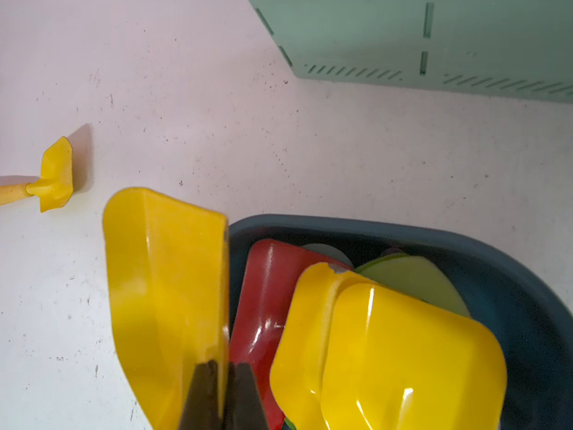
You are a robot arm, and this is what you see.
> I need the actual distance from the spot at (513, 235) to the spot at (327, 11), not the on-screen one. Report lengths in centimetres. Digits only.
15
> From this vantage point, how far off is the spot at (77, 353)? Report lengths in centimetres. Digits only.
29
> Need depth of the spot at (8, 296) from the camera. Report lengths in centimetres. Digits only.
35
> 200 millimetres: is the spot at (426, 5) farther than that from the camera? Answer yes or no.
No
